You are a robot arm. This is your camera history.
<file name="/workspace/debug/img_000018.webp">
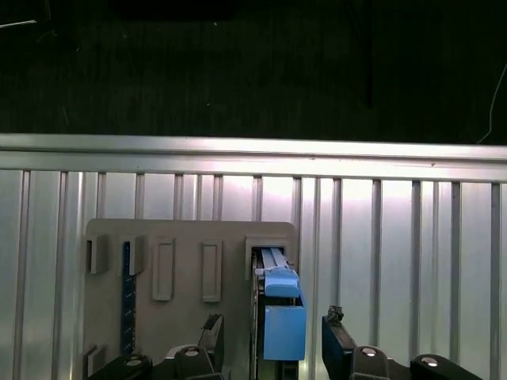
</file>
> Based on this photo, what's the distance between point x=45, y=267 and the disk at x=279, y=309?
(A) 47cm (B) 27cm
B
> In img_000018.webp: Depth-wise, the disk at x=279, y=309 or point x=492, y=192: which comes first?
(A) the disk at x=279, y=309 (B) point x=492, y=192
A
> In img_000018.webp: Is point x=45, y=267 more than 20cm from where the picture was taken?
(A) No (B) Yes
B
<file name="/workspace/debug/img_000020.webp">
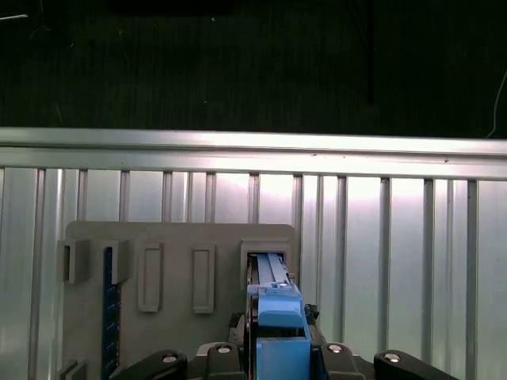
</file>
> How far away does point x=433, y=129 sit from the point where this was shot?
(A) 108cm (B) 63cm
A
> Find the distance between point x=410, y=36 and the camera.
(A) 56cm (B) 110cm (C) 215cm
B
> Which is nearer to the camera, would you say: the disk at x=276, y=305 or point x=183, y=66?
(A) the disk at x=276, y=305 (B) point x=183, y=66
A
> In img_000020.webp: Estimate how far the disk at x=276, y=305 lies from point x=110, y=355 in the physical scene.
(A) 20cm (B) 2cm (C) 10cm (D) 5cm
A
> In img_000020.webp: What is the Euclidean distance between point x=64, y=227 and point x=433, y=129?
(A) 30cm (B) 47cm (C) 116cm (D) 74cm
C
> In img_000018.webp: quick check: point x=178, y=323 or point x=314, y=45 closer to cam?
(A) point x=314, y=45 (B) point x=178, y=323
B
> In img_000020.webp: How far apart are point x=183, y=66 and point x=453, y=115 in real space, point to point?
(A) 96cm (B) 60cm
A
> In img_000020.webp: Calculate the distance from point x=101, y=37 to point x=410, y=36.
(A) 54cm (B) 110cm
B
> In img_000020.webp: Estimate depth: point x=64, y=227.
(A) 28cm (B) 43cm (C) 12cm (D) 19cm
A
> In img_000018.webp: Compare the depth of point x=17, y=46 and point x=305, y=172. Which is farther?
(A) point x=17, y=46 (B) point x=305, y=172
A
